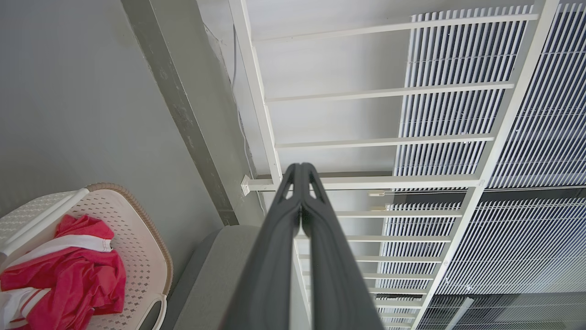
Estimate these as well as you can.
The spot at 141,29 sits 21.6 in from the camera.
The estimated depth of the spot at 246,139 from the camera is 43.0 in.
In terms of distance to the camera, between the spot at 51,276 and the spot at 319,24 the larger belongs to the spot at 319,24.
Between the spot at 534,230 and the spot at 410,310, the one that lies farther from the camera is the spot at 410,310.
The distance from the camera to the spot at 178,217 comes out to 27.4 in.
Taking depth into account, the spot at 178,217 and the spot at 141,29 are 21.1 in apart.
